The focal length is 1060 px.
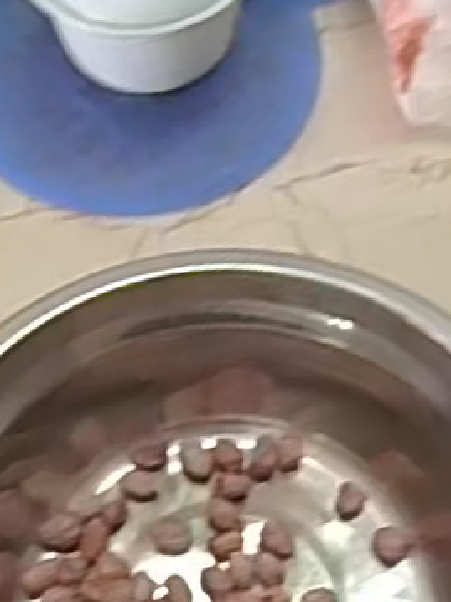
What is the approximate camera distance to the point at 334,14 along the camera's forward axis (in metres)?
0.480

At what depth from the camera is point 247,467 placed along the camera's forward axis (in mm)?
357

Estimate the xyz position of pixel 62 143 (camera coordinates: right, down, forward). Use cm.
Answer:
(-6.7, -6.4, 44.5)

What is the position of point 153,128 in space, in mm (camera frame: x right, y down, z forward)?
(-30, -70, 449)

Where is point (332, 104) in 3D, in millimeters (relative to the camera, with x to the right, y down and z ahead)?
(44, -80, 456)

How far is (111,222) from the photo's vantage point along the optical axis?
0.424 metres

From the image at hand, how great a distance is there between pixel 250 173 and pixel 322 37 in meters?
0.077

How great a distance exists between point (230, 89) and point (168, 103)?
2.6 centimetres

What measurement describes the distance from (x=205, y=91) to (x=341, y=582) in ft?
0.717

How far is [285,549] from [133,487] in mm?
56

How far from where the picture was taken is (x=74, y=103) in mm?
456

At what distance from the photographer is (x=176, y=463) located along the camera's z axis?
363 mm

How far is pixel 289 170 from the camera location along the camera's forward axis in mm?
440

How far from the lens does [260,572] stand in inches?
13.23

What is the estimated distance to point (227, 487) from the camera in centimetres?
35.2

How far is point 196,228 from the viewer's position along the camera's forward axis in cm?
42.4

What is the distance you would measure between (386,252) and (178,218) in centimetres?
8.2
